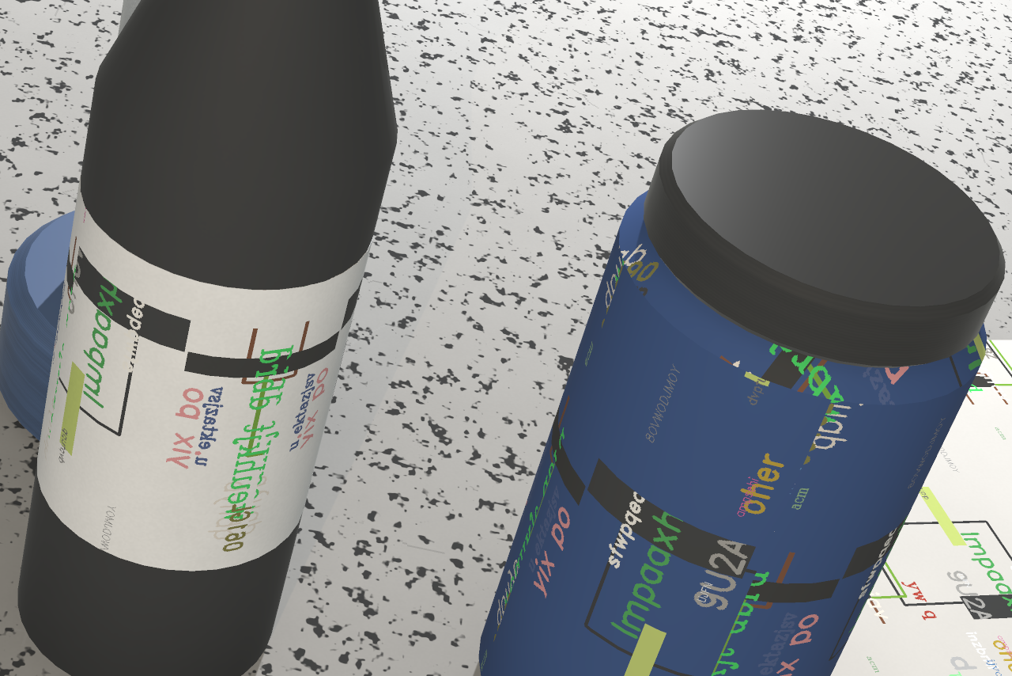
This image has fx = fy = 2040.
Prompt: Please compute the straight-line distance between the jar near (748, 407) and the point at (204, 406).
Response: About 4.3 inches apart.

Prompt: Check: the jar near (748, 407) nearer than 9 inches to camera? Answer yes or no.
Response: No.

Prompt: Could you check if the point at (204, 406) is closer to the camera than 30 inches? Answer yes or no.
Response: Yes.

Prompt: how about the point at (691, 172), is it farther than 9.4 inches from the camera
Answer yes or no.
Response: Yes.

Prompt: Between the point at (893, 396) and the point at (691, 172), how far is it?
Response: Approximately 2.3 inches.

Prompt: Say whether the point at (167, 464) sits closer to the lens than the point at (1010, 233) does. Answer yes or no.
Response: Yes.

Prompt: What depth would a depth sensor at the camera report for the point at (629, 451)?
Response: Looks like 16.4 inches.

